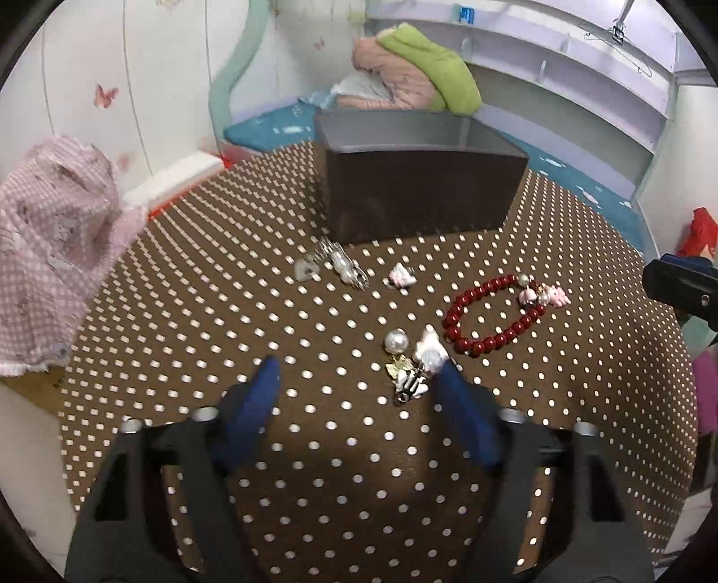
Relative to the camera, the round polka-dot table seen at column 225, row 314 sits at a depth of 14 centimetres.
Given the dark open box seen at column 418, row 180 and the white-and-red box seen at column 180, row 175, the farther one from the lens is the white-and-red box.
The small pink charm seen at column 402, row 275 has a depth from the camera of 16 centimetres.
